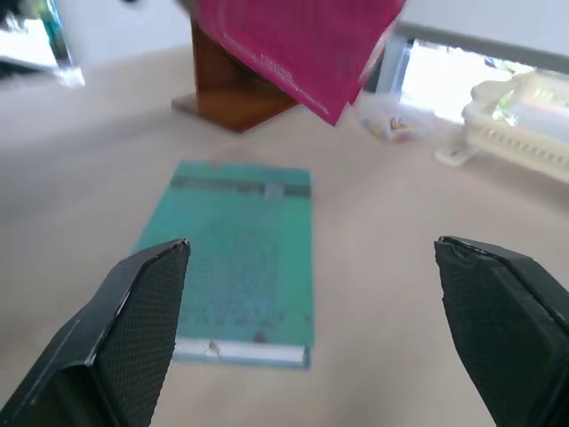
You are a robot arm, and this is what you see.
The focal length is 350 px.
> quick q: pixel 118,276 under 0.1 m from the cam?
Options: Yes | No
Yes
> Is it the case that pixel 174,171 lies farther from the camera than pixel 299,340?
Options: Yes | No
Yes
> Estimate how far pixel 377,134 lies from pixel 118,276 in the physical scene.
Options: 0.99 m | 0.32 m | 0.18 m | 0.56 m
0.56 m
> Say the depth of pixel 268,257.
Options: 0.34 m | 0.17 m
0.34 m
> When you look at this photo, can you tell me which of the two, pixel 272,330 or pixel 377,134, is positioned farther away from the camera that took it?
Options: pixel 377,134 | pixel 272,330
pixel 377,134
> If I'm looking through this camera, how far away is pixel 132,329?
Options: 0.02 m | 0.12 m | 0.07 m | 0.04 m
0.07 m
> how far is it pixel 299,340 to pixel 132,329
Options: 0.38 m | 0.22 m
0.22 m
